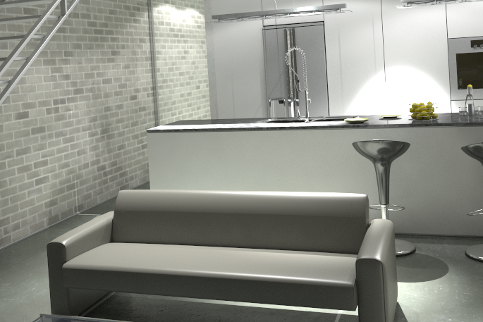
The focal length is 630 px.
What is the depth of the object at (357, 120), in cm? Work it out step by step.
Edges: (344, 120), (368, 120)
Physical span ≈ 21.9 cm
Span in the image = 368 - 344 = 24 px
Depth = focal length · physical span / span in the image = 630 · 21.9 / 24 = 574.9 cm
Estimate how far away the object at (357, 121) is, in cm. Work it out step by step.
Edges: (344, 120), (368, 120)
Physical span ≈ 21.9 cm
Span in the image = 368 - 344 = 24 px
Depth = focal length · physical span / span in the image = 630 · 21.9 / 24 = 574.9 cm
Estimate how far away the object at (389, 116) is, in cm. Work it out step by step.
Edges: (379, 117), (400, 116)
Physical span ≈ 20.6 cm
Span in the image = √((400 - 379)² + (117 - 116)²) = 21 px
Depth = focal length · physical span / span in the image = 630 · 20.6 / 21 = 618.0 cm
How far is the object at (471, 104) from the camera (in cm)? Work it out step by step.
Edges: (468, 84), (470, 115)
Physical span ≈ 29.0 cm
Span in the image = √((470 - 468)² + (115 - 84)²) = 31 px
Depth = focal length · physical span / span in the image = 630 · 29.0 / 31 = 589.4 cm
